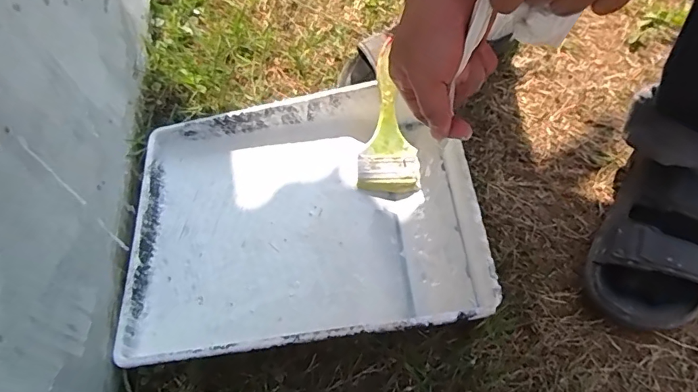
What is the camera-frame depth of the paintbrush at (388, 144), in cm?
51.9
